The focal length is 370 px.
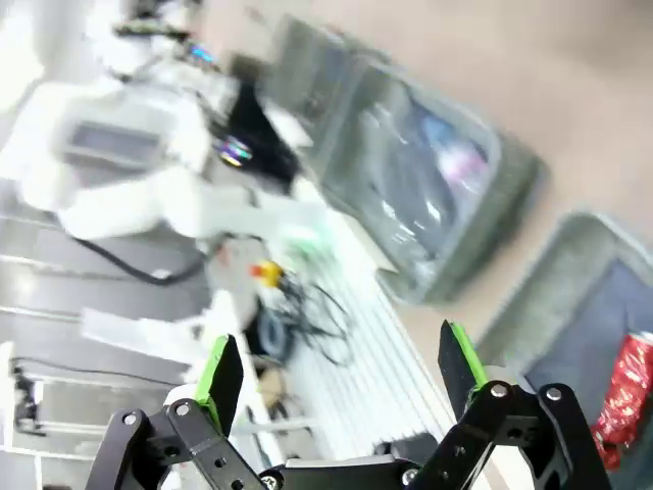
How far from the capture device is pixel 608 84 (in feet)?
0.838

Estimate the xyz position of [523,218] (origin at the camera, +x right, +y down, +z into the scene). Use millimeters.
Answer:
(221, -40, 362)

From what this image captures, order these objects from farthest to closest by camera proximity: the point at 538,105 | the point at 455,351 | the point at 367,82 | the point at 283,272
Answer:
the point at 283,272 > the point at 367,82 > the point at 538,105 > the point at 455,351

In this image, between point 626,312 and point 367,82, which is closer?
point 626,312

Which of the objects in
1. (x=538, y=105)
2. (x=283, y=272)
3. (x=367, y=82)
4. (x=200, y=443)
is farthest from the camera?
(x=283, y=272)

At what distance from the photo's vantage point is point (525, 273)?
304 millimetres

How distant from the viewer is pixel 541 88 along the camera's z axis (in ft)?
1.105

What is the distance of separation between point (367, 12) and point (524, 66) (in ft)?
1.496

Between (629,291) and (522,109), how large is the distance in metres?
0.235

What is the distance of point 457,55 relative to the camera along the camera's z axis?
464mm

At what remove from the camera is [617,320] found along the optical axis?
0.254 meters

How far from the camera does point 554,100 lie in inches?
12.69

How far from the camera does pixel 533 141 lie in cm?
35.3

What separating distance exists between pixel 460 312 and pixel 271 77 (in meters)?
0.630

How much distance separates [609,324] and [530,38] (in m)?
0.335

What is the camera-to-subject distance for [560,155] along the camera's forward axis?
320 mm

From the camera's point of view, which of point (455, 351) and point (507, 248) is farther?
point (507, 248)

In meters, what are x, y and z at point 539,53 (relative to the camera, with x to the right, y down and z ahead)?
(0.254, -0.235, 0.334)

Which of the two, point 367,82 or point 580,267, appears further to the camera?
point 367,82

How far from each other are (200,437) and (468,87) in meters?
0.509

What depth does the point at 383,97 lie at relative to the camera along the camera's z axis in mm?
522

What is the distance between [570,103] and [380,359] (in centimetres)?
57.4

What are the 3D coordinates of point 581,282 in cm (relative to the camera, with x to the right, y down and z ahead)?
(24.8, 2.5, 29.4)
